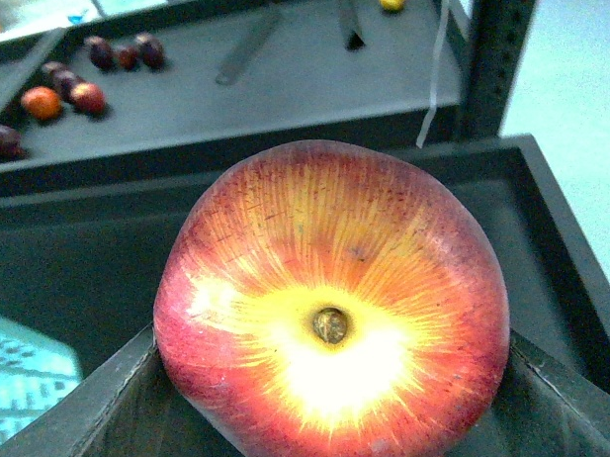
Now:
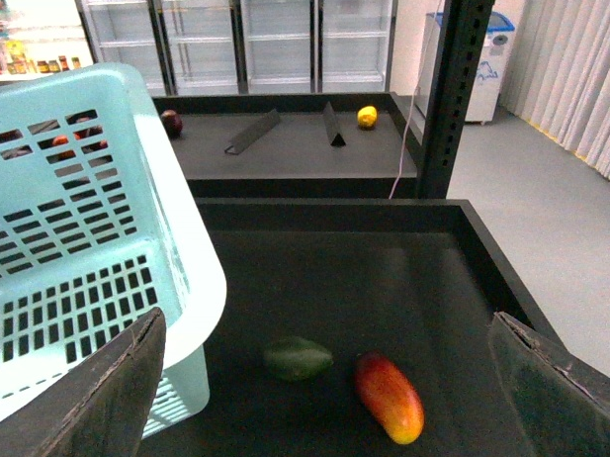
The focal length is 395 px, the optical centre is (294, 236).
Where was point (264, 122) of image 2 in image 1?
[260, 28]
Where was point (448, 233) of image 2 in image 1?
[506, 182]
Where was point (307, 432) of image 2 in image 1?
out of view
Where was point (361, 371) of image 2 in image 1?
hidden
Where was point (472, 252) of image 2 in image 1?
[539, 220]
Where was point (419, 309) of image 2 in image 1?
hidden
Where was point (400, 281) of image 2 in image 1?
hidden
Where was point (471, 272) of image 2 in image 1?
[537, 248]
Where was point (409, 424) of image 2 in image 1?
out of view
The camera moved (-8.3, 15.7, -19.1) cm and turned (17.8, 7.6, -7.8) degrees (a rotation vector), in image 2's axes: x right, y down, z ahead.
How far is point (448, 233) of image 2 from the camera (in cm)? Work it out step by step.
Same point in image 1: (506, 182)
Lens distortion: small
Without the rotation = (506, 182) rotated by (-17.8, -7.6, 7.8) degrees = (442, 330)
Shift in y = 330 − 233 = 97 px
Pixels from centre = 330 − 236 = 94 px
Depth = (focal length × move down − pixels from centre × move ahead) ÷ shift = (395 × 15.7 − 94 × (-19.1)) ÷ 97 = (6201.5 − (-1795.4)) ÷ 97 = 7996.9 ÷ 97 = 82.4 cm
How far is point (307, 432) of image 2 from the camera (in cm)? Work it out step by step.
Same point in image 1: out of view, so can't triangulate
Estimated depth ≈ 47.9 cm
